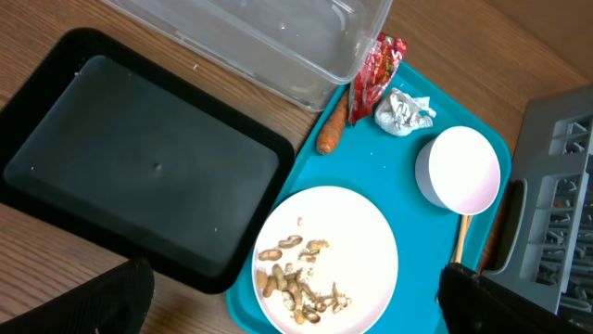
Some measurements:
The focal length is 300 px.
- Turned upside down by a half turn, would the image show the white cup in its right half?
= no
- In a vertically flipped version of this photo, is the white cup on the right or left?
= right
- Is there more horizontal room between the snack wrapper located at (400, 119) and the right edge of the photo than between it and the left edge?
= no
